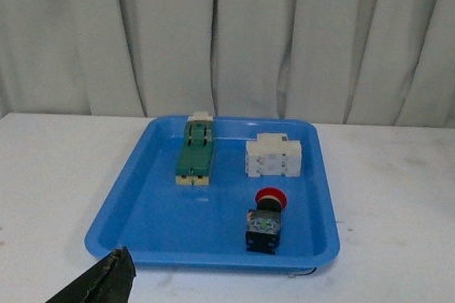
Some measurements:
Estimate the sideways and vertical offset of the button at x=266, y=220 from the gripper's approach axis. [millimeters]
3 to the left; 221 down
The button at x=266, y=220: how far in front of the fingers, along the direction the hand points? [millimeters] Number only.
299
